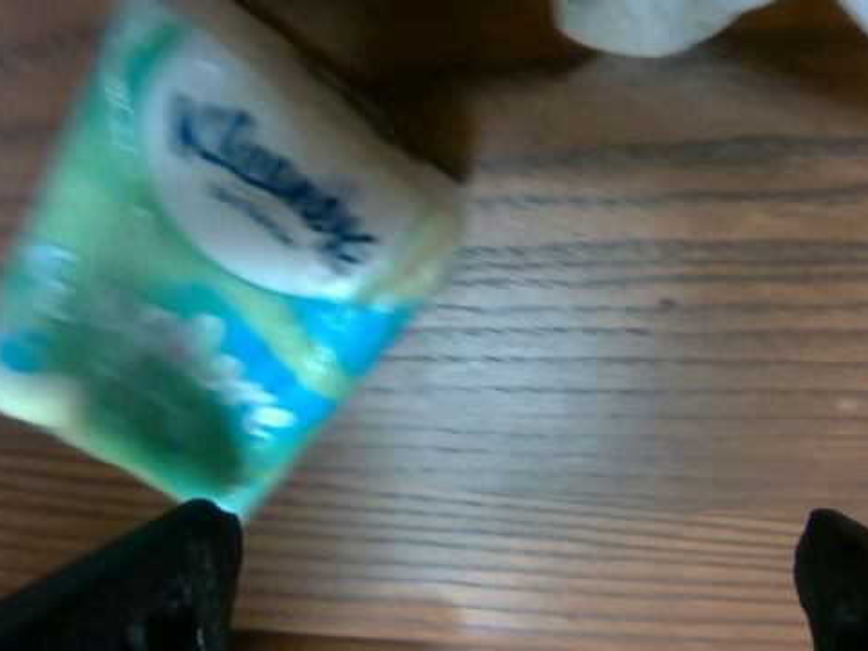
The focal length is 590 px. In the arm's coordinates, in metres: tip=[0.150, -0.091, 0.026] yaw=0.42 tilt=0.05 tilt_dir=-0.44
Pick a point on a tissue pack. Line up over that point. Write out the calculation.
Tissue pack: pixel (203, 254)
Where the gripper would land: (502, 391)
Offset right in the picture ≈ -0.042 m
Offset up in the picture ≈ 0.045 m
Picture right, in the arm's axes = (cos(yaw), sin(yaw)) = (cos(0.42), sin(0.42)) = (0.913, 0.408)
Picture up, in the arm's axes = (-sin(yaw), cos(yaw)) = (-0.408, 0.913)
Move = offset right × picture right + offset up × picture up = -0.042 × (0.913, 0.408) + 0.045 × (-0.408, 0.913) = (-0.057, 0.024) m
New position = tip + move = (0.150, -0.091) + (-0.057, 0.024) = (0.093, -0.067) m
Length of the move = √((-0.057)² + 0.024²) = 0.062 m
Lined up before moving (within 0.02 m)? 0.062 ≥ 0.02, so no
